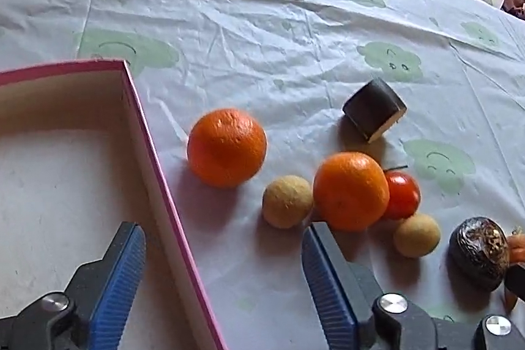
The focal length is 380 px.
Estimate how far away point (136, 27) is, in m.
0.247
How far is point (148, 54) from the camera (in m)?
0.237
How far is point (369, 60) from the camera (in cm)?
28.2
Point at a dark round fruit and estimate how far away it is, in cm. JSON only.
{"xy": [476, 248], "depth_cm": 17.8}
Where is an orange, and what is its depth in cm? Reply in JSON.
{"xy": [229, 145], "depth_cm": 17.4}
